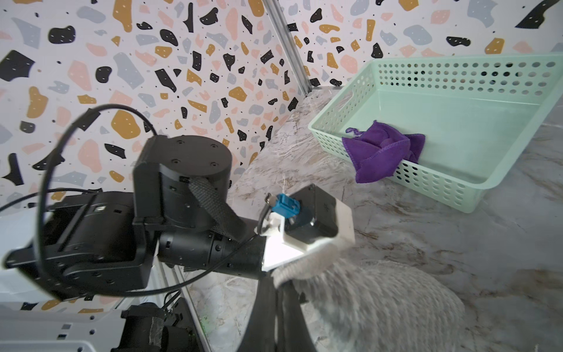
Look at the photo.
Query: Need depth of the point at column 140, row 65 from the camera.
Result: It's roughly 48.3 centimetres from the lens.
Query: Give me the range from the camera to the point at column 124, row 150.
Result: Depth: 50.6 centimetres.
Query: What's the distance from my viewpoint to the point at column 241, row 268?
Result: The camera is 19.1 centimetres from the point at column 241, row 268.
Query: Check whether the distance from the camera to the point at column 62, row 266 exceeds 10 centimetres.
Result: Yep
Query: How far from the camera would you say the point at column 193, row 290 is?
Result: Around 47.0 centimetres.
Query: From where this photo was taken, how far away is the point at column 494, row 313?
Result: It's 23.0 centimetres away.
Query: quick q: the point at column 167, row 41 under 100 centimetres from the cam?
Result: Yep
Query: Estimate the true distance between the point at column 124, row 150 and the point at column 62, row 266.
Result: Just about 45.2 centimetres.
